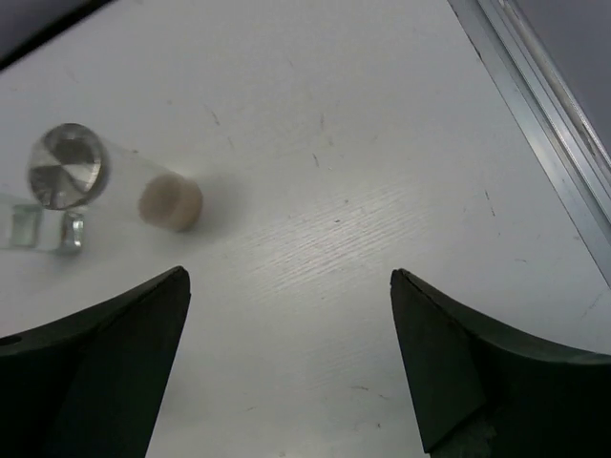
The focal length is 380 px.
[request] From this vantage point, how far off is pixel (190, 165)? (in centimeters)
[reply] 43.1 cm.
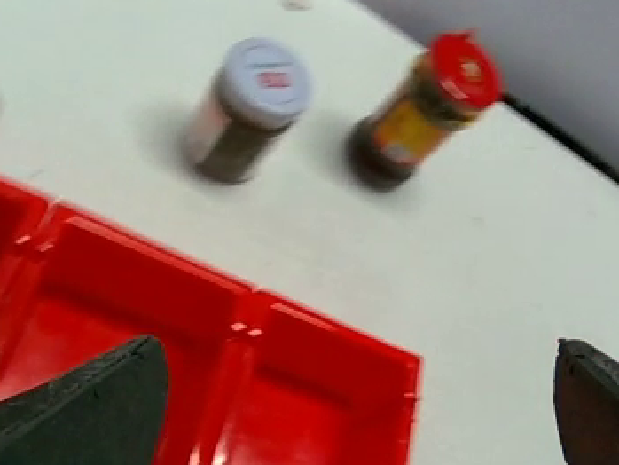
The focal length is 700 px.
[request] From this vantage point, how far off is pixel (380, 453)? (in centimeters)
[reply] 43.0 cm.
